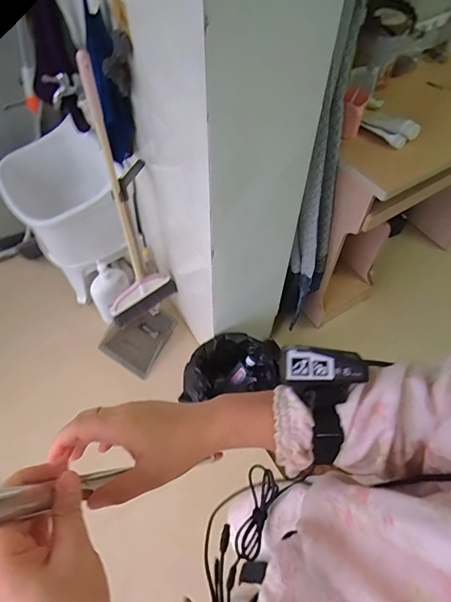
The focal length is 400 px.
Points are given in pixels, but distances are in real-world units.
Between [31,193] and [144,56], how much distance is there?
2.836 ft

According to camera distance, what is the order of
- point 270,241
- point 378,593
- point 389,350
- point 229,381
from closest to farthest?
point 378,593
point 270,241
point 229,381
point 389,350

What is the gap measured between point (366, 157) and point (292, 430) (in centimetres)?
104.9

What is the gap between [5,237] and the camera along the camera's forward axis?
183.5cm

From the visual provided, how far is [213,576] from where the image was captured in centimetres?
49.9

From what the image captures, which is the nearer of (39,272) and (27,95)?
(27,95)

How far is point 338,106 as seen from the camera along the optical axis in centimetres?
101.7

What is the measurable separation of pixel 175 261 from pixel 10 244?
0.946 m

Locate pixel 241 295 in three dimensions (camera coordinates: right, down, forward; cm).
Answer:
(5.4, -2.0, 131.7)

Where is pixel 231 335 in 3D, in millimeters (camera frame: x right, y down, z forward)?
(20, 115, 1327)

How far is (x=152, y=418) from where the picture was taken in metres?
0.328

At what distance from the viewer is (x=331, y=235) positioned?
129.7 cm

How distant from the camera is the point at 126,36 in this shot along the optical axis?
819mm

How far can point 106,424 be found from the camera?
0.320 m

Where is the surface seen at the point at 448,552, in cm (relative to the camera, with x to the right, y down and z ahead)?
(11.2, 12.7, 20.0)

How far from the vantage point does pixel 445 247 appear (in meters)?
2.047

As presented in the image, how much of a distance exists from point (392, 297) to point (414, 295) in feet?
0.971

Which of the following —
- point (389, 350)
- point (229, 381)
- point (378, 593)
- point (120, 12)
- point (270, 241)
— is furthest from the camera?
point (389, 350)

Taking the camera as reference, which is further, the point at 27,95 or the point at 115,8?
the point at 27,95

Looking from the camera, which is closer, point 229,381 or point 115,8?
point 115,8

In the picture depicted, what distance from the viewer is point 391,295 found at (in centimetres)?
181.4

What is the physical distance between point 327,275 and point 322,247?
0.198 meters

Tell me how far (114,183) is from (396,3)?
3.308 ft
